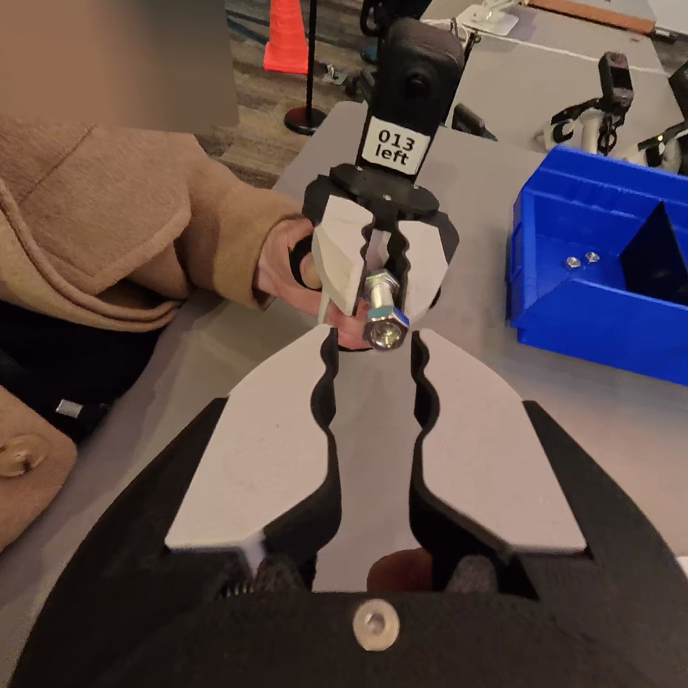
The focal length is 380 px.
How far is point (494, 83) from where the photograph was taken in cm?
95.4

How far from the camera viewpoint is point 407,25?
209mm

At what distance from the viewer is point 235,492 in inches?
2.87

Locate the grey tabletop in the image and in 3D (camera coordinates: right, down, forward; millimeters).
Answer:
(586,417), at (222, 68, 329)

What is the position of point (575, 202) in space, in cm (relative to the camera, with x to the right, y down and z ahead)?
(27.3, -16.4, 43.3)

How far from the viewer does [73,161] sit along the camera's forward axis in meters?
0.222

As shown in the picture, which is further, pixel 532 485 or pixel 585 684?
pixel 532 485

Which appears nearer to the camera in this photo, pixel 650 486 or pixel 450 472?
pixel 450 472

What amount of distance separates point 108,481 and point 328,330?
0.802 ft

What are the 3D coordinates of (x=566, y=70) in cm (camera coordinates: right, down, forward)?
(62.8, -76.1, 104.9)

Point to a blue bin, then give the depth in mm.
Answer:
(661,338), 305 mm

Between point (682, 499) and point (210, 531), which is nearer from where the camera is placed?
point (210, 531)

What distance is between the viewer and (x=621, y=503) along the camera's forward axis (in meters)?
0.065

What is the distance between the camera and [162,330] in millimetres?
359

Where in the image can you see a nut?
(385, 333)

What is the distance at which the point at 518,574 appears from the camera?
59 millimetres

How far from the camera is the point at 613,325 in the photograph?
311 mm

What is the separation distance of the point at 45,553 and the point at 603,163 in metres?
0.587

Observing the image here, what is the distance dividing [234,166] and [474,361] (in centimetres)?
200.9

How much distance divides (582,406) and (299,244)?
0.291 metres
